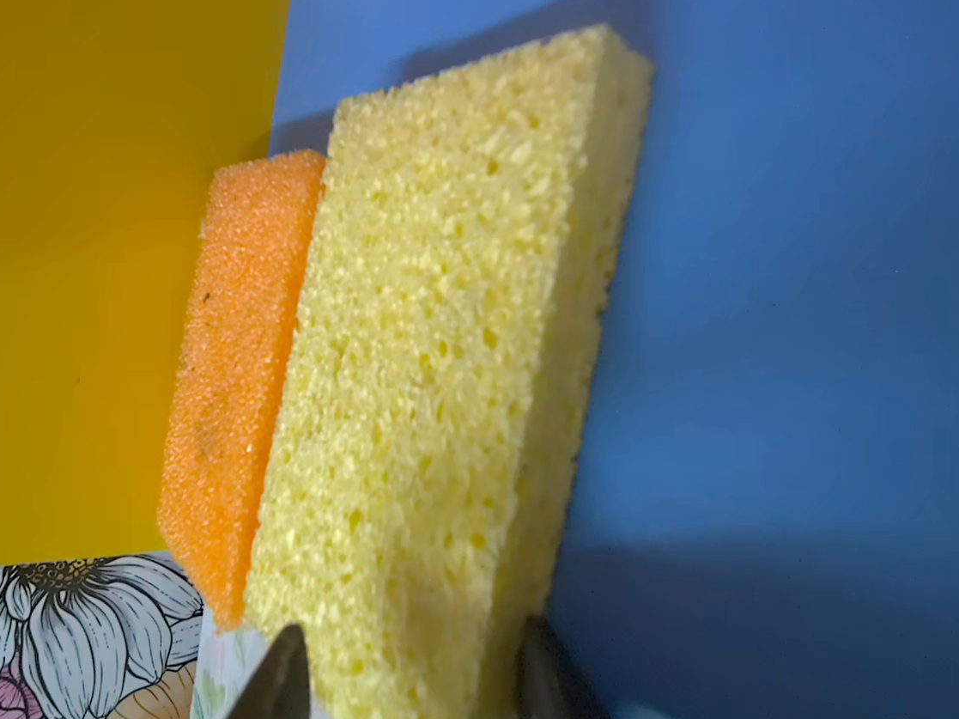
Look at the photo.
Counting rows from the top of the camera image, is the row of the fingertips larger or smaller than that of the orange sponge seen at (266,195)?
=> larger
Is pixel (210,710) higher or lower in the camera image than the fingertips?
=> lower
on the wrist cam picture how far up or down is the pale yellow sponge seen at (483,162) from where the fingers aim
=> 6.6 cm up
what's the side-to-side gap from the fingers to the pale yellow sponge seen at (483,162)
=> 1.4 cm right
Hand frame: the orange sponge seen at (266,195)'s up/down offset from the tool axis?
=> 4.5 cm up
